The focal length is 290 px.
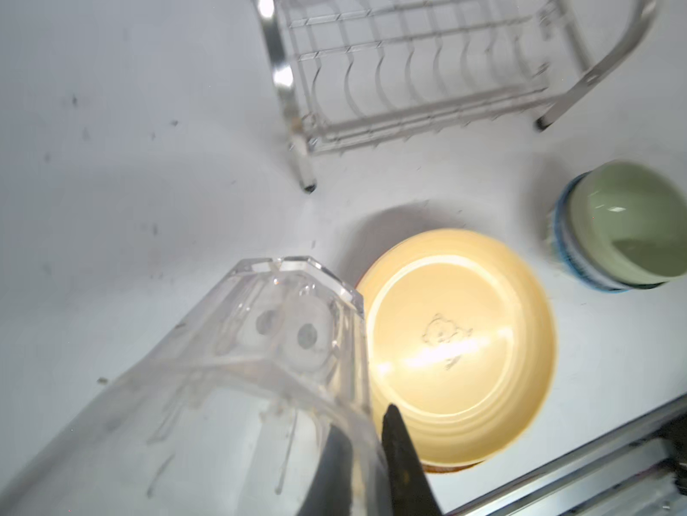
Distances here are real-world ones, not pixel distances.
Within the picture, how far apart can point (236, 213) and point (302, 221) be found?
0.069 metres

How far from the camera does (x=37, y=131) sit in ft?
1.041

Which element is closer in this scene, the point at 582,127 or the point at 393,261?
the point at 393,261

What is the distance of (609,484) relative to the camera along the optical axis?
302 mm

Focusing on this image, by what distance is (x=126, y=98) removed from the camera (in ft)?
1.074

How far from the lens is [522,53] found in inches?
14.41

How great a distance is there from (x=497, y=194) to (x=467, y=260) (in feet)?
0.395

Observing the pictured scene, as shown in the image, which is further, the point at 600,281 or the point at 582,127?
the point at 582,127

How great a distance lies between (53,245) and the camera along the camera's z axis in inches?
11.97

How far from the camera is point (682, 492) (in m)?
0.302

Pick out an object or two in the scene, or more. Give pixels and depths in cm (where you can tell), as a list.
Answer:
- clear glass (268, 348)
- blue-white patterned bowl (562, 237): 27.5 cm

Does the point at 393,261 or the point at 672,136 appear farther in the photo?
the point at 672,136

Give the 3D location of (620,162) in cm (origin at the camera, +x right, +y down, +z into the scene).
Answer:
(27.1, -8.7, 26.1)

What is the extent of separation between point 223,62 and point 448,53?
274 mm

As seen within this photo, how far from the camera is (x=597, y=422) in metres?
0.310

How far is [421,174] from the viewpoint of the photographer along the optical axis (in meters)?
0.335

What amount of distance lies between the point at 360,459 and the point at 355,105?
1.126 feet

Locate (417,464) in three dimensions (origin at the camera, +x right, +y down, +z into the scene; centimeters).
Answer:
(1.8, 4.6, 7.0)
